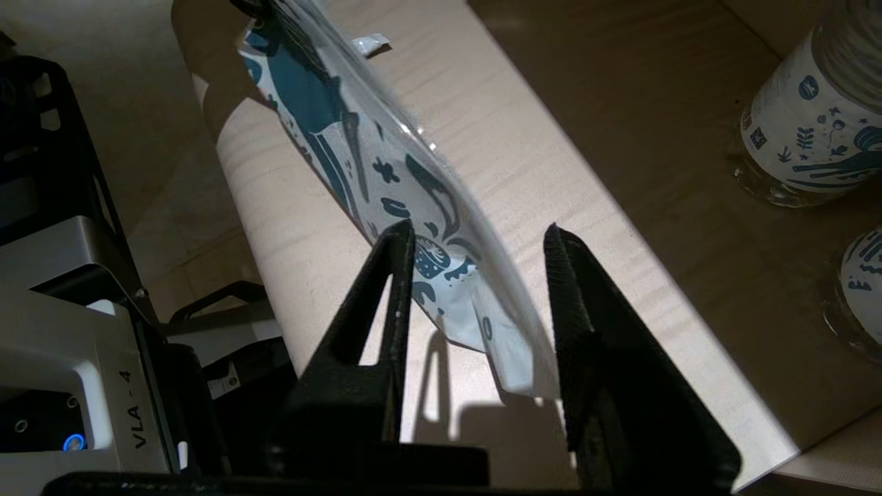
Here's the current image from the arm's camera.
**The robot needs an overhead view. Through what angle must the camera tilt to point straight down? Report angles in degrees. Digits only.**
22

